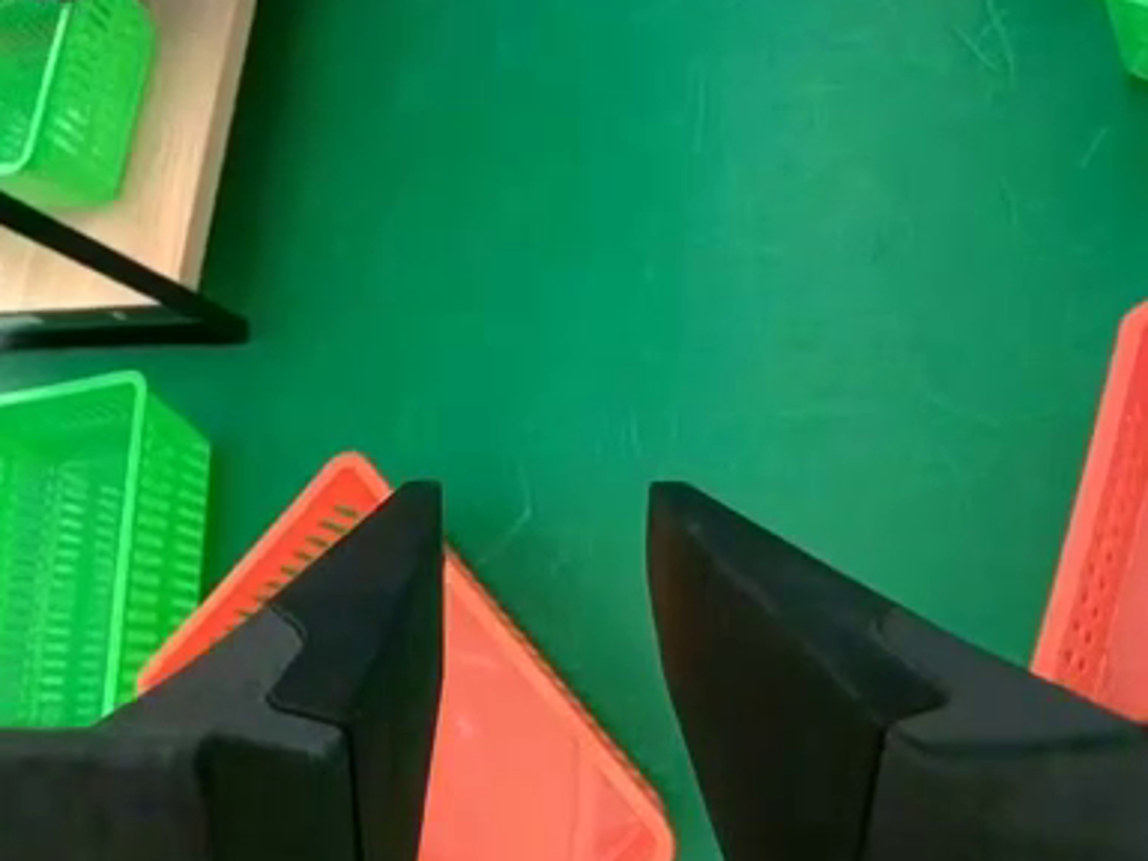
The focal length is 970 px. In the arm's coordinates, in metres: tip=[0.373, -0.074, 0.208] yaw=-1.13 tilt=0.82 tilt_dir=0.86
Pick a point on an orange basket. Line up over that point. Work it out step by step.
Orange basket: pixel (482, 713)
Spot straight below the gripper: (778, 669)
Error right in the picture ≈ -0.098 m
Error up in the picture ≈ -0.010 m
Picture right, in the arm's axes = (cos(yaw), sin(yaw)) = (cos(-1.13), sin(-1.13)) = (0.427, -0.904)
Picture up, in the arm's axes = (-sin(yaw), cos(yaw)) = (0.904, 0.427)
Move = error right · picture right + error up · picture up = -0.098 · (0.427, -0.904) + (-0.010) · (0.904, 0.427) = (-0.051, 0.084) m
Target = tip + move = (0.373, -0.074) + (-0.051, 0.084) = (0.322, 0.010) m
Distance to move = √((-0.051)² + 0.084²) = 0.098 m
Already lined up (within 0.02 m)? 0.098 ≥ 0.02, so no
